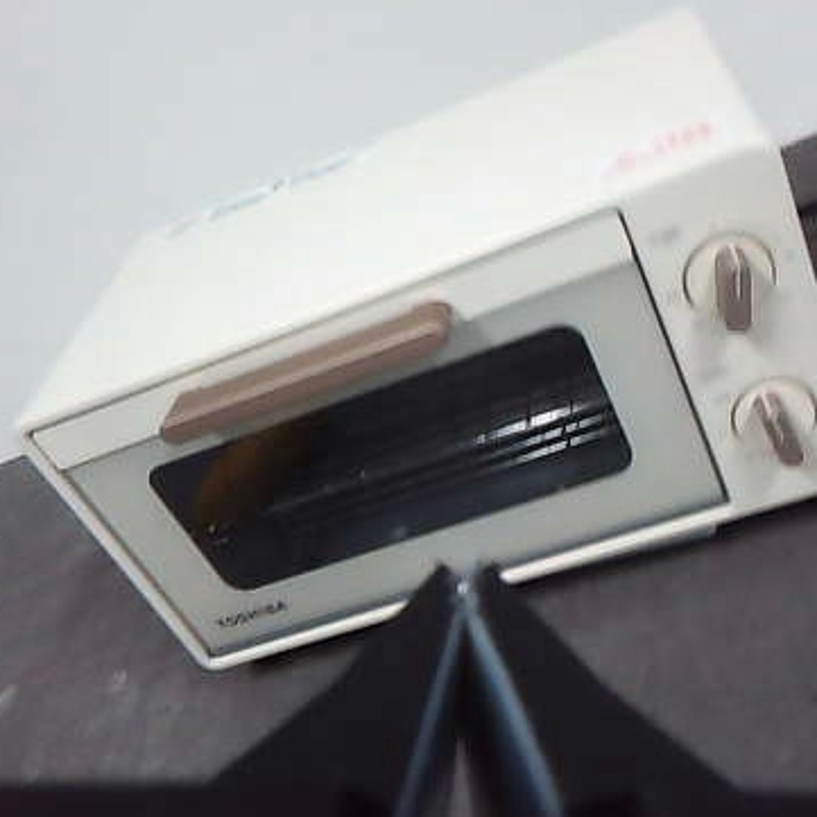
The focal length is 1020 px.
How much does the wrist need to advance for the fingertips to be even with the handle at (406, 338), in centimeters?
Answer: Still 27.6 cm.
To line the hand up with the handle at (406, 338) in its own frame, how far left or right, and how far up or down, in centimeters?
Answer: Shift 2.6 cm to the left and 5.7 cm down.
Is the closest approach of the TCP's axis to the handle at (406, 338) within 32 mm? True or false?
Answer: false
